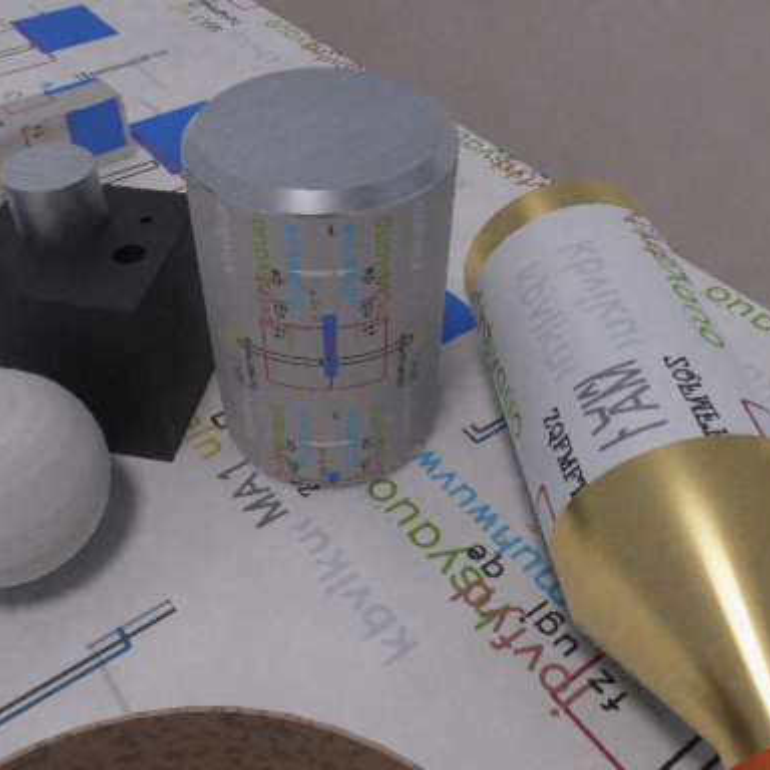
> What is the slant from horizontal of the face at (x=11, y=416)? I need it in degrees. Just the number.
24
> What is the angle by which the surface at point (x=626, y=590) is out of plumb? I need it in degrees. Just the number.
24
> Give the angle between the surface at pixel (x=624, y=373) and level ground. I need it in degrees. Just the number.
22
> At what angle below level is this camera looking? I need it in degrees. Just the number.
45
